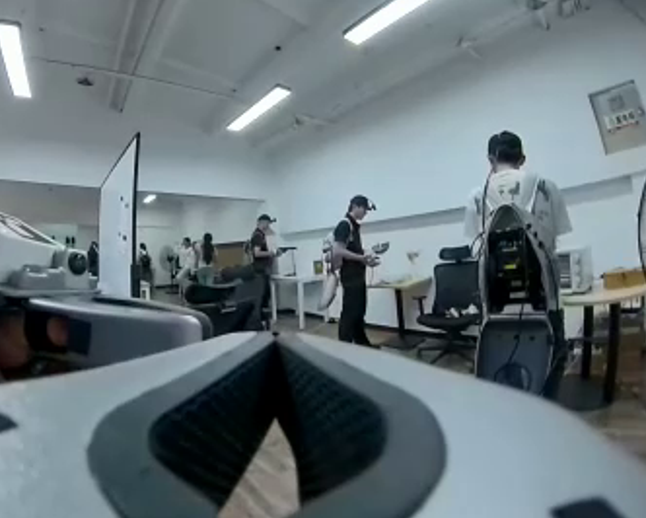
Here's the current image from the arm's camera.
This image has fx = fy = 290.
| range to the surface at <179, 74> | 122.7 in |
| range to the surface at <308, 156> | 183.3 in |
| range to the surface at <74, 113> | 119.7 in |
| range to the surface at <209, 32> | 96.8 in |
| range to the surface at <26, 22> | 58.6 in |
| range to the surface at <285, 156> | 198.5 in |
